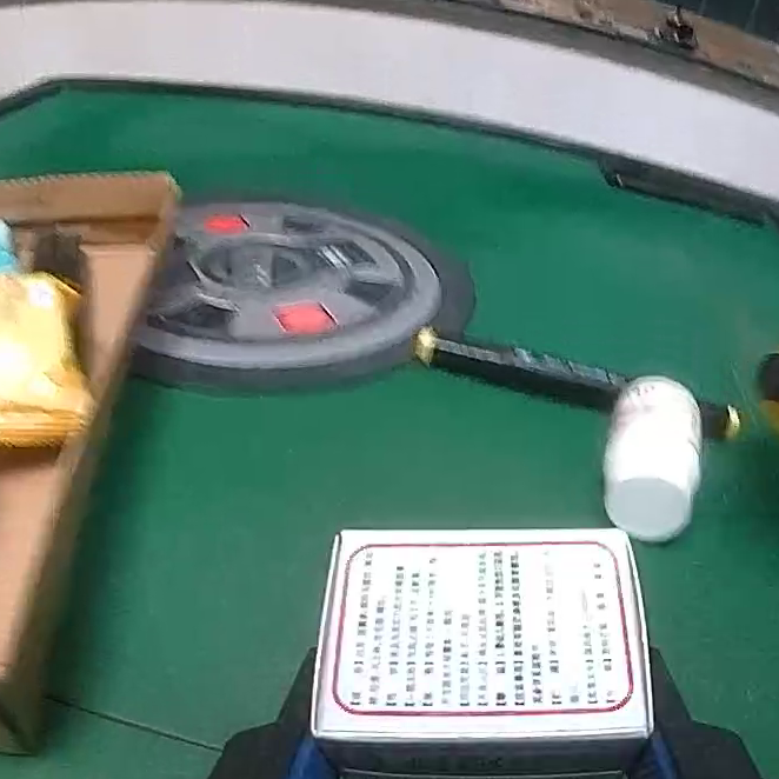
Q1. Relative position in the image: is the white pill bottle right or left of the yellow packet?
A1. Right

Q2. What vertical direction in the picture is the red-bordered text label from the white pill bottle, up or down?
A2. Down

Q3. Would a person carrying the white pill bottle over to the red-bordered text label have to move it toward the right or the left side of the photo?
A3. Left

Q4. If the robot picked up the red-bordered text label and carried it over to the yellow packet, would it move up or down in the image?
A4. Up

